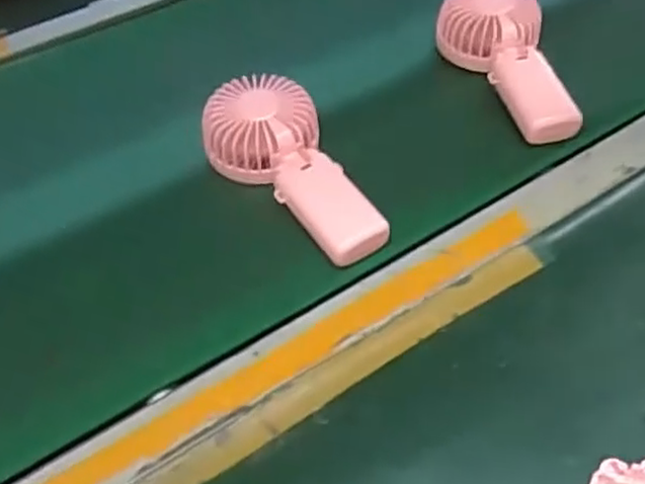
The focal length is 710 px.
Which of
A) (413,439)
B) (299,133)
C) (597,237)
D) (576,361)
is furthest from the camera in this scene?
(299,133)

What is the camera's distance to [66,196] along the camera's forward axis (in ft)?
2.024

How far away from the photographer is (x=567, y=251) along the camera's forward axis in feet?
1.535

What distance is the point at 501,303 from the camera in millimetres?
448

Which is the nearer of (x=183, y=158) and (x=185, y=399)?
(x=185, y=399)

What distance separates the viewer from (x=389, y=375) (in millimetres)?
413

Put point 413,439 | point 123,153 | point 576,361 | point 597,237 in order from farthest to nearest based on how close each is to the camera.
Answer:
point 123,153, point 597,237, point 576,361, point 413,439

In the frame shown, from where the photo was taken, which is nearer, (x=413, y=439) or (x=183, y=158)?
(x=413, y=439)

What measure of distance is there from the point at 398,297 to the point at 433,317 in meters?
0.027

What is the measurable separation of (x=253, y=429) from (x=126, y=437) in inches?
2.84

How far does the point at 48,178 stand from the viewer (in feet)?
2.021

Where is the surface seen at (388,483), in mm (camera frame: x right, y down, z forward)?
(34, 125, 367)

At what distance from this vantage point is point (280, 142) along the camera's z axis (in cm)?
51.7

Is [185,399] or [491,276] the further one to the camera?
[491,276]

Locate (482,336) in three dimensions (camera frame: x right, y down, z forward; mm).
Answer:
(98, 58, 432)

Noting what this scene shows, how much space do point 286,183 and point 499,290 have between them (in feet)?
0.538

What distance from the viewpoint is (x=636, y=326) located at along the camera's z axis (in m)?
0.437

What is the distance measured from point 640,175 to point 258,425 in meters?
0.327

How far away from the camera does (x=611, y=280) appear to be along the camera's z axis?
0.458 m

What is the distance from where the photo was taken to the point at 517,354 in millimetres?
423

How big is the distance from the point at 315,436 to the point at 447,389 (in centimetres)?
8.0

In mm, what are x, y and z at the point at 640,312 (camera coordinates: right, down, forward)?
(199, 44, 442)

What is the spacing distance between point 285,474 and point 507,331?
0.528 feet
